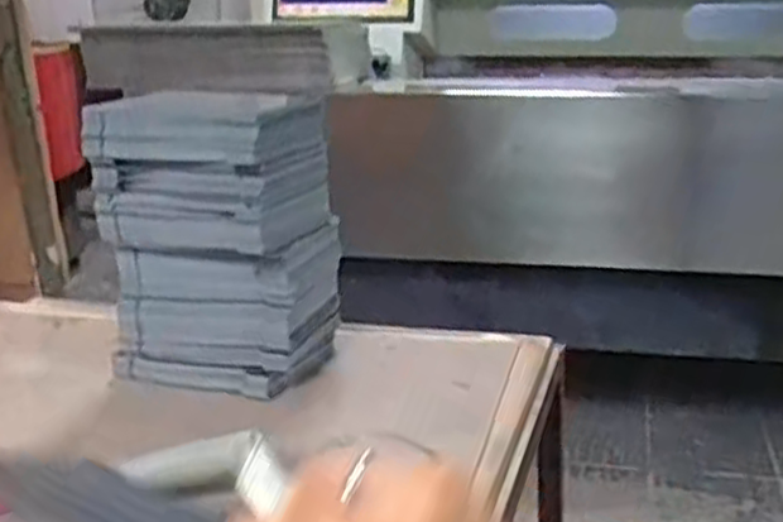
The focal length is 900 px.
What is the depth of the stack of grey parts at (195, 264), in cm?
81.7
